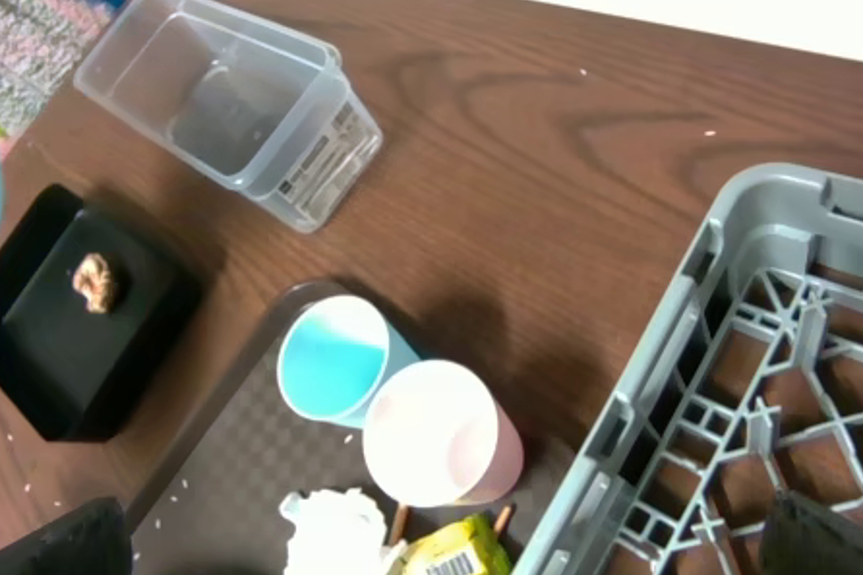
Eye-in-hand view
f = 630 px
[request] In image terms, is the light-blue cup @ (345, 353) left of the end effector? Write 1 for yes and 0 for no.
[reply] 1
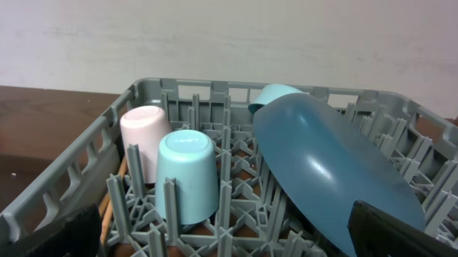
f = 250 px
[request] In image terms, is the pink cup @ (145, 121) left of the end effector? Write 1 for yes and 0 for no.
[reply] 1
